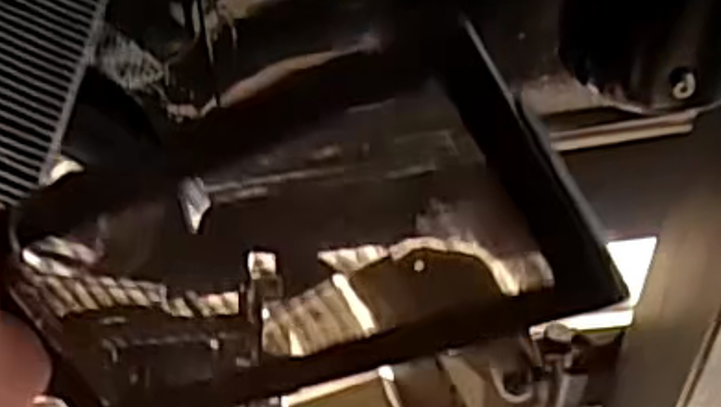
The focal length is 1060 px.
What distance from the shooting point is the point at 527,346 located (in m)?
1.653

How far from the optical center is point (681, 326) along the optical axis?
148.1 cm

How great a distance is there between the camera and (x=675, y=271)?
144.6cm

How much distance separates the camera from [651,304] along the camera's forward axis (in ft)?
4.968

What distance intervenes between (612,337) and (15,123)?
1.326m

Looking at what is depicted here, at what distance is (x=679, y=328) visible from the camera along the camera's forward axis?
1.484 m

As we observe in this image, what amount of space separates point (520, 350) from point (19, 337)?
1.344 meters

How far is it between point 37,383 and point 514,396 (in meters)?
1.356

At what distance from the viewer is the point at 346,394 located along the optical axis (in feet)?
5.571

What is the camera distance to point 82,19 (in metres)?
0.455

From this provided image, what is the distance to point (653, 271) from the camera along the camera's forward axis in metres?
1.502

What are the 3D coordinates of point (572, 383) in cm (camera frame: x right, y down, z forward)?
(32.1, 27.5, 162.2)

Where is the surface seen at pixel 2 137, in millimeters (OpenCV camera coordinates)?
(-142, -26, 414)

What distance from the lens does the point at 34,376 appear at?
37.7cm

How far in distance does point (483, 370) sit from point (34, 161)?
4.382ft

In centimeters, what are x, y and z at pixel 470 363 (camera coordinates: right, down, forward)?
(17.6, 25.6, 169.9)

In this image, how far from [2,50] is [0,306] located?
120mm
